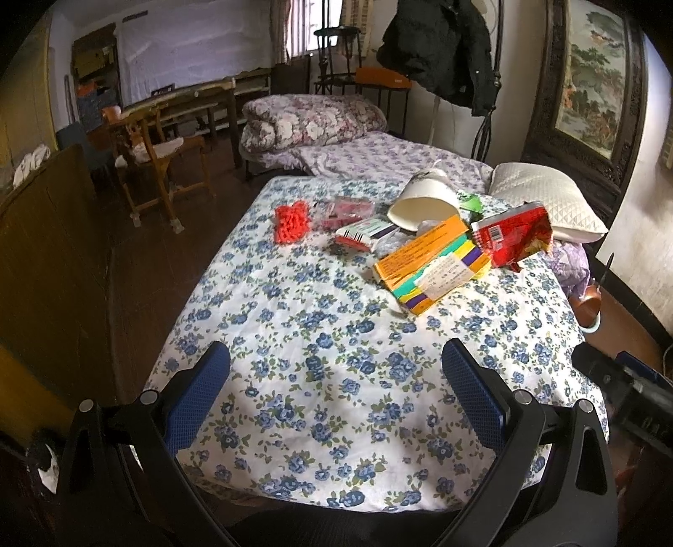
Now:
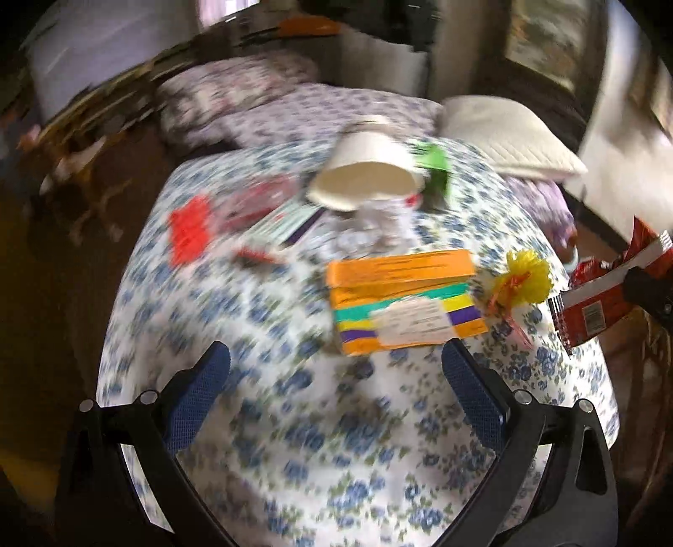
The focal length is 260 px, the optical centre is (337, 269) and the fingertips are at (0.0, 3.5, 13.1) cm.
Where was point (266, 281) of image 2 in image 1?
[348, 265]
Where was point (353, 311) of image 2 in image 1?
[403, 286]
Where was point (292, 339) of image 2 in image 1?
[363, 301]
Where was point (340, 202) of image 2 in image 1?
[407, 224]
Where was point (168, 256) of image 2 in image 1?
[269, 236]
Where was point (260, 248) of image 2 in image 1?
[355, 237]
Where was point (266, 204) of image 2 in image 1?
[355, 216]
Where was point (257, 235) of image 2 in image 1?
[351, 230]
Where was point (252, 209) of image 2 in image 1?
[345, 216]
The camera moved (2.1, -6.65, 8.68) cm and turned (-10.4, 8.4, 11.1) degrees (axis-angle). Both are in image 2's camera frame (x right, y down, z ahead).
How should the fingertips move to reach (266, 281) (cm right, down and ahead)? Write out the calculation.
Match in image 1: (348, 265)
Lens distortion: small
Without the rotation = (348, 265) rotated by (10.4, -8.4, -11.1) degrees = (304, 219)
Shift in y = 219 - 281 = -62 px
Pixels from centre = 219 - 269 = -50 px
Depth = (focal length * move down - pixels from centre * move ahead) / shift = (260 * (-6.65) - (-50) * 8.68) / (-62) = (-1729 - (-434)) / (-62) = -1295 / (-62) = 20.9 cm
Right of the camera ≈ -5.9 cm
Down from the camera ≈ 1.0 cm
Offset = (right, down, depth) - fingertips = (-5.9, 1.0, 20.9) - (0.0, 3.5, 13.1) = (-5.9, -2.5, 7.8) cm
Is that point where the fingertips would close? no
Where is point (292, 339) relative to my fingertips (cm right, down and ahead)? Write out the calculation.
Match in image 1: (363, 301)
Lens distortion: small
Without the rotation = (363, 301) rotated by (10.4, -8.4, -11.1) degrees = (326, 252)
Shift in y = 252 - 339 = -87 px
Pixels from centre = 252 - 269 = -17 px
Depth = (focal length * move down - pixels from centre * move ahead) / shift = (260 * (-6.65) - (-17) * 8.68) / (-87) = (-1729 - (-147.56)) / (-87) = -1581.44 / (-87) = 18.2 cm
Right of the camera ≈ -3.2 cm
Down from the camera ≈ 5.1 cm
Offset = (right, down, depth) - fingertips = (-3.2, 5.1, 18.2) - (0.0, 3.5, 13.1) = (-3.2, 1.6, 5.1) cm
Is that point where the fingertips would close? no
